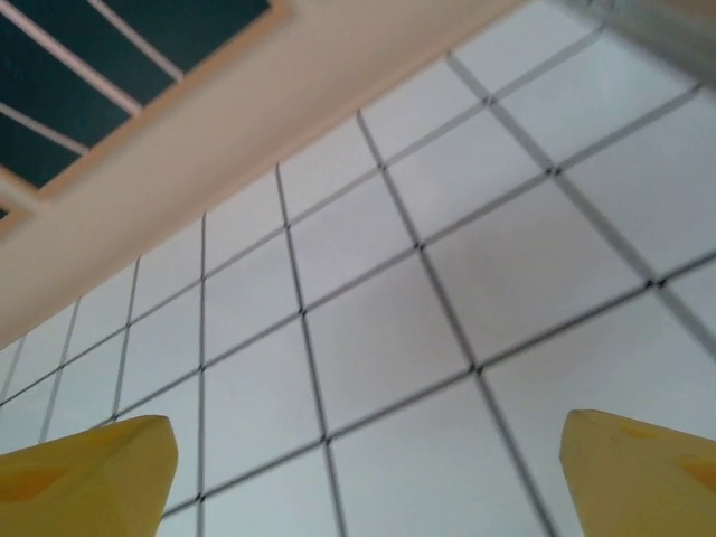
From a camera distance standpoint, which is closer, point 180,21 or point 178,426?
point 178,426

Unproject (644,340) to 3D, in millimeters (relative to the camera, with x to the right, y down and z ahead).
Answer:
(138, 32, 210)

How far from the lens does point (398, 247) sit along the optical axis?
32.0 centimetres

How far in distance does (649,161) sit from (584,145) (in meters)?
0.04

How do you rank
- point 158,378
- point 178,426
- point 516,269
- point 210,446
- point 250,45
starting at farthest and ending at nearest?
1. point 250,45
2. point 158,378
3. point 178,426
4. point 210,446
5. point 516,269

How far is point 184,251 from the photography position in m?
0.47

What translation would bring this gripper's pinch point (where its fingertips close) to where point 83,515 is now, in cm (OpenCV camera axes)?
(-4.3, 0.2, -2.8)

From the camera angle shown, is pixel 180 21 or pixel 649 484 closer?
pixel 649 484

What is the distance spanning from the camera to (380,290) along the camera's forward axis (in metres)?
0.31

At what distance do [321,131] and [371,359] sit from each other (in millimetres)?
271

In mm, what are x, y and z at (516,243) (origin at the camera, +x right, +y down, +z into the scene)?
(98, -18, 273)

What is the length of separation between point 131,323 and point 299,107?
0.914ft

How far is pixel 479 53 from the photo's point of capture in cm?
39.4

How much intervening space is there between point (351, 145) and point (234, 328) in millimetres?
198

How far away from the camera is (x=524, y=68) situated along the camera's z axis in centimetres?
35.4

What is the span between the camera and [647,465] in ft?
0.22

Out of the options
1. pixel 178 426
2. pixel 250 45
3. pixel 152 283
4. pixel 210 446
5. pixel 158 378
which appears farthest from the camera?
pixel 152 283

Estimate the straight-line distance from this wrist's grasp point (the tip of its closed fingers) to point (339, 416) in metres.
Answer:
0.19

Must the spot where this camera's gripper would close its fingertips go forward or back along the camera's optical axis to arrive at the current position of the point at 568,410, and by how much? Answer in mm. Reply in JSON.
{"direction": "forward", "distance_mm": 118}

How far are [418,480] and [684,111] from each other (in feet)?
0.87

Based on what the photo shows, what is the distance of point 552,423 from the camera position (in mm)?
211

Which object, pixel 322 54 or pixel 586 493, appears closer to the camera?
pixel 586 493

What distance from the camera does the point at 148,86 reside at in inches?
16.17

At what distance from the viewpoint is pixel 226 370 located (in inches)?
13.44

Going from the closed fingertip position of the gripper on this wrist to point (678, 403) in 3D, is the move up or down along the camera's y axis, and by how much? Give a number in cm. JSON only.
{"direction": "down", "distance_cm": 2.2}

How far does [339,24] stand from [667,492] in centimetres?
43.9

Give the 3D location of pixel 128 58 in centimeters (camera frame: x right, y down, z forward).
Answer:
(-20.5, -19.2, 39.1)
